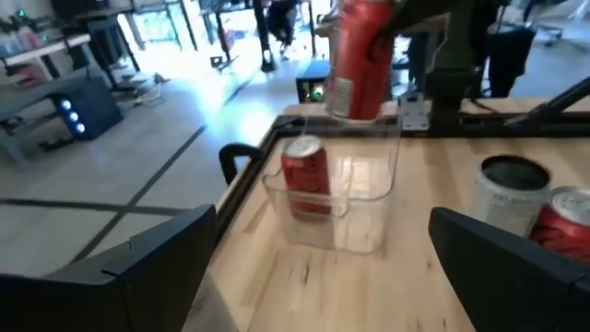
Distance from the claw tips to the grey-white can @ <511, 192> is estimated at twenty-three centimetres.
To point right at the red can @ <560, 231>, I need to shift twenty-two centimetres to the right and nine centimetres down.
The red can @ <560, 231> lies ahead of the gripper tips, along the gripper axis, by thirteen centimetres.
